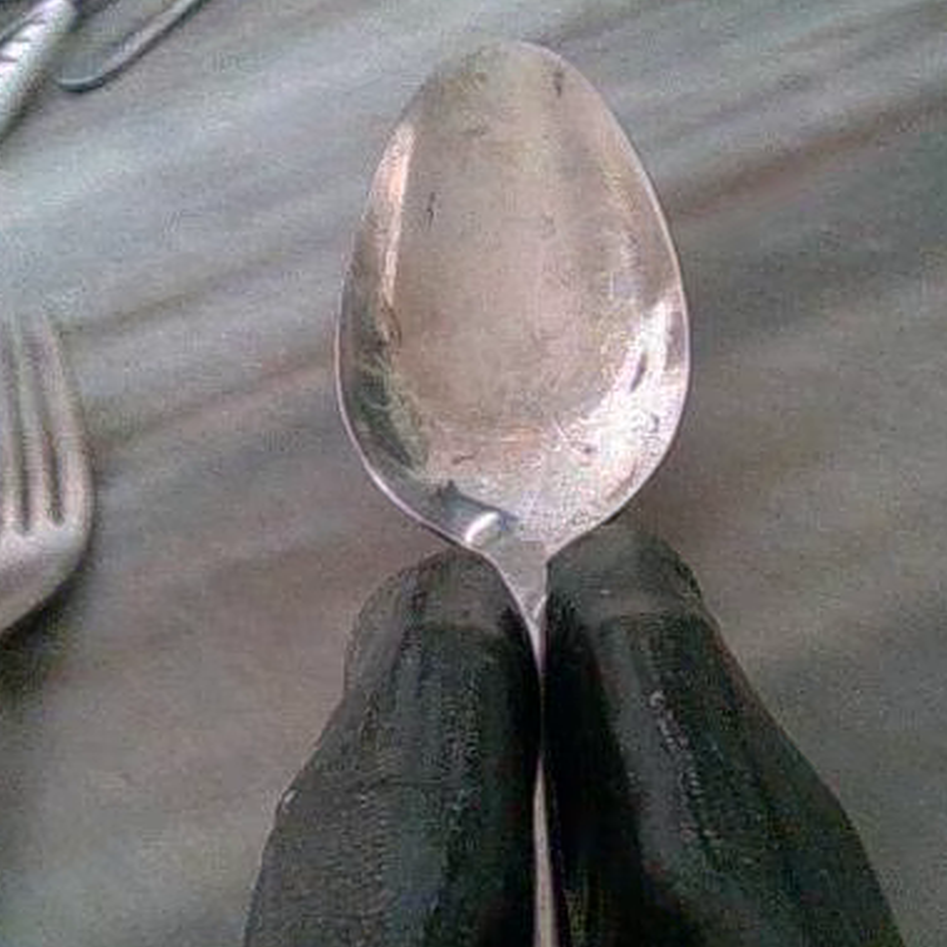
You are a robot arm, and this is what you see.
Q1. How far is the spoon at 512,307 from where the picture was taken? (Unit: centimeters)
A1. 11.6 centimeters

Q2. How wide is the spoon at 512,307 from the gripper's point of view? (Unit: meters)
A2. 0.043 meters

